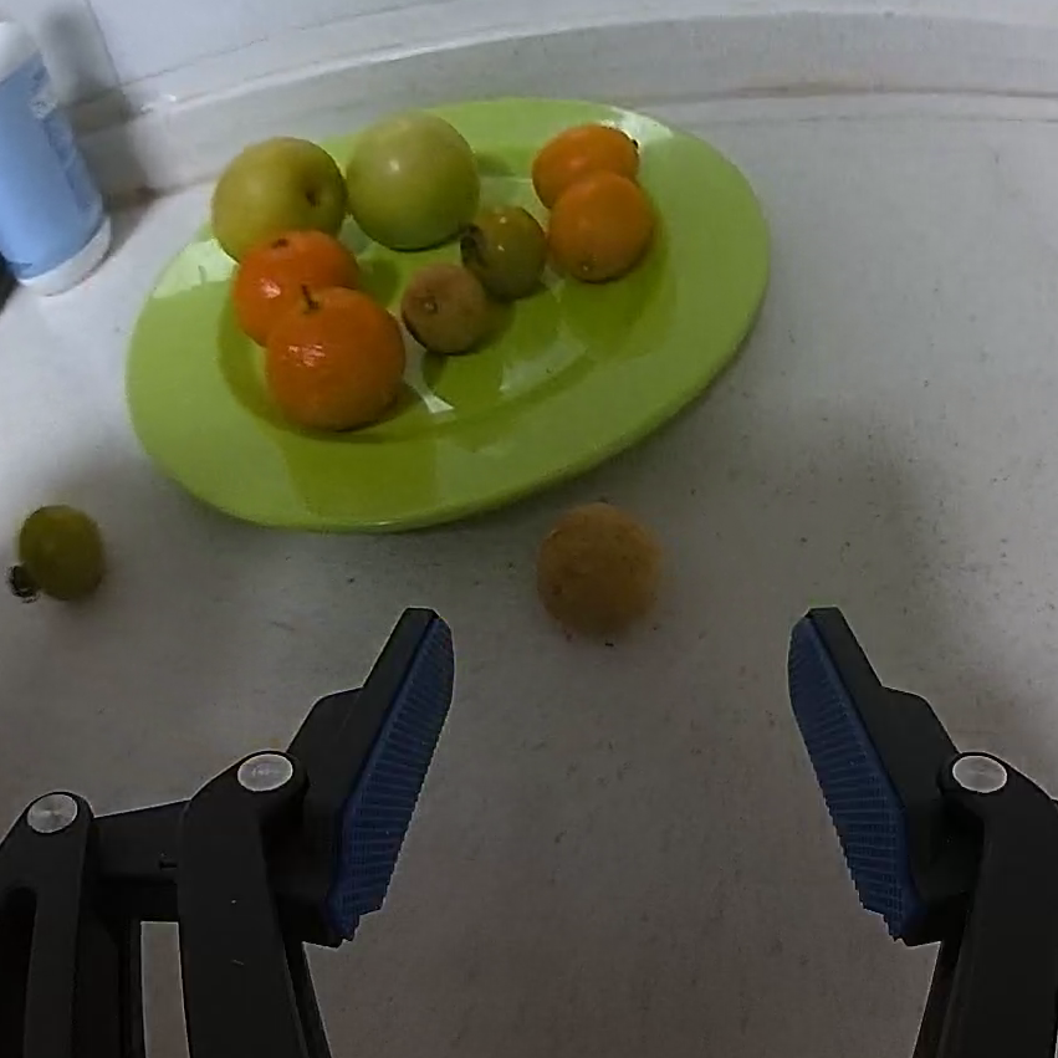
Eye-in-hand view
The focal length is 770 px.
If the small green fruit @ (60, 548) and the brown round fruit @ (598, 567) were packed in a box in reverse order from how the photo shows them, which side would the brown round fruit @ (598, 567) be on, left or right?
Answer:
Left
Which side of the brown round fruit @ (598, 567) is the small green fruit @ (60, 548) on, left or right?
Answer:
Left
